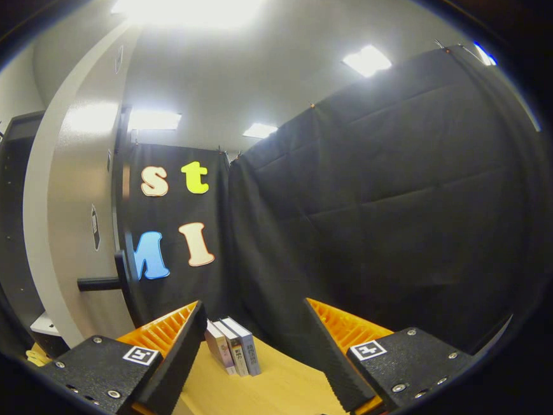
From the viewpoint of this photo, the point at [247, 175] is 56.8 inches away.
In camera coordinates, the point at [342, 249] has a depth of 32.8 inches.
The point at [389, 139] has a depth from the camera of 25.6 inches.
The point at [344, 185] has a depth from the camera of 32.5 inches.
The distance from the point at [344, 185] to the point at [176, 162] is 50.2 inches.
